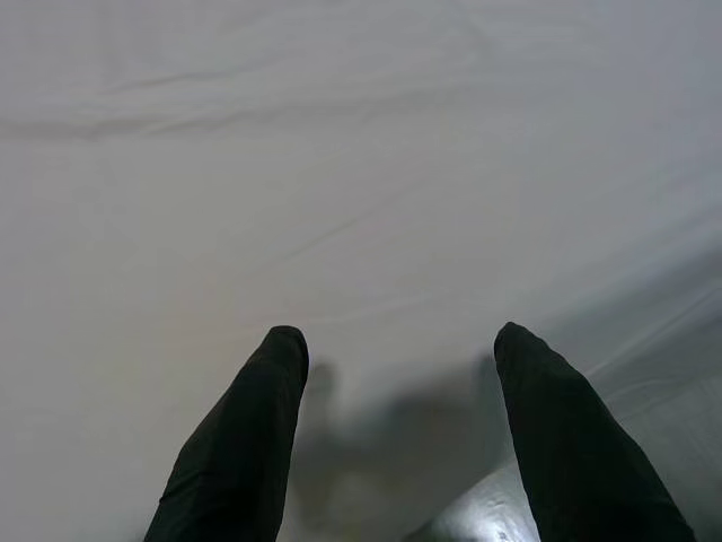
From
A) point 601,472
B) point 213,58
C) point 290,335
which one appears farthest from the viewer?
point 213,58

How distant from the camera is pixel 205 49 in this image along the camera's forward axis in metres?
0.249

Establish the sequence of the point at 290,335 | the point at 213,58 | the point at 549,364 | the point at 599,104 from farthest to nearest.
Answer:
the point at 213,58 > the point at 599,104 > the point at 290,335 > the point at 549,364

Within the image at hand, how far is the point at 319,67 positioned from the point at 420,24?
2.14 inches

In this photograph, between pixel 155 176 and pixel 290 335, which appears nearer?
pixel 290 335

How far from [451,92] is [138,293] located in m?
0.160

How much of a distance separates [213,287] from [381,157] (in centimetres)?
8.8

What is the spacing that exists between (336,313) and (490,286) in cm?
5.6

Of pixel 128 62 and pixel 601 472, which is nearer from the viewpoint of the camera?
pixel 601 472

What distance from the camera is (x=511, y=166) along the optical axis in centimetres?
18.6

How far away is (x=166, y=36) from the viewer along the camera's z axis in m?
0.261

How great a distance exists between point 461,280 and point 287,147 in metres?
0.101

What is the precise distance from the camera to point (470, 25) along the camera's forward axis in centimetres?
22.4

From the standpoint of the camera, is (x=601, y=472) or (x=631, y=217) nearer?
(x=601, y=472)

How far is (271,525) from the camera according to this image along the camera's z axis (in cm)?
7.4

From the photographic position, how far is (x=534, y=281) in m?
0.165

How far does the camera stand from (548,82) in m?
0.201

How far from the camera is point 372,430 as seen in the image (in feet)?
0.531

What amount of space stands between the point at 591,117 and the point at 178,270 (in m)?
0.181

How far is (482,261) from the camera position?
0.560 ft

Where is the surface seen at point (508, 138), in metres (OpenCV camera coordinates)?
(0.059, -0.055, 0.192)

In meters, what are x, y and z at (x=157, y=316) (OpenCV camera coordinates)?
(-0.082, 0.018, 0.182)

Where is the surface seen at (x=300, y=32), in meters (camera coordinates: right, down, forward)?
(-0.034, -0.124, 0.241)
